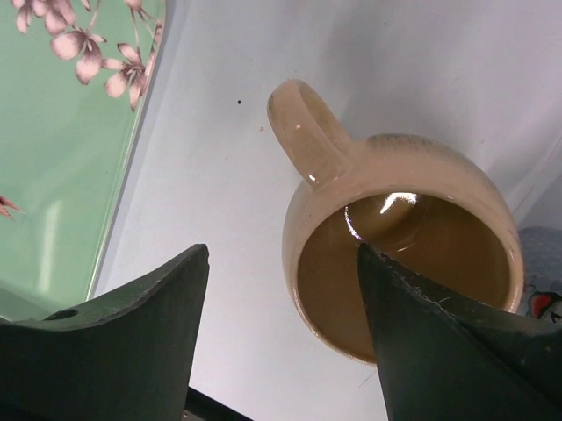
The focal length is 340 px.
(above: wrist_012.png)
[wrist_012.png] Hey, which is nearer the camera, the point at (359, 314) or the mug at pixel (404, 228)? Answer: the point at (359, 314)
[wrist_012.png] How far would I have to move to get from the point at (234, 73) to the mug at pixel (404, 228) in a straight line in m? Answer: 0.135 meters
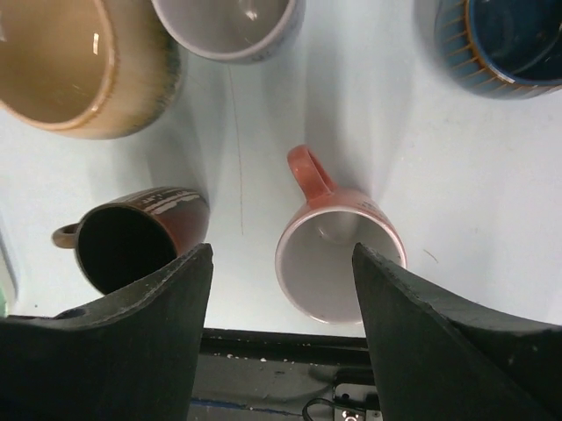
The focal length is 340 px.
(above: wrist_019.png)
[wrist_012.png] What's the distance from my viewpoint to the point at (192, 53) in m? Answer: 0.198 meters
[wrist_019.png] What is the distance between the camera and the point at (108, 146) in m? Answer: 0.273 meters
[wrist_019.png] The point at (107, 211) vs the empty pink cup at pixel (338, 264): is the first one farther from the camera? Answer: nope
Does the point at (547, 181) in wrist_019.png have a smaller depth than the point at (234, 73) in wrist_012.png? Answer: nope
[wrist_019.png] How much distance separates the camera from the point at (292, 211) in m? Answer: 0.266 meters
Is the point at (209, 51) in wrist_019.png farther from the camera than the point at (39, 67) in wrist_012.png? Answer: nope
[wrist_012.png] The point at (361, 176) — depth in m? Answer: 0.126 meters
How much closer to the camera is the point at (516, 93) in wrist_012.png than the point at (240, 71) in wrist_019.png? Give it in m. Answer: 0.063 meters
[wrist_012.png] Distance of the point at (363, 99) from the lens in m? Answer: 0.191 meters
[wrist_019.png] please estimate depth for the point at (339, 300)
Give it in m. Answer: 0.200 meters
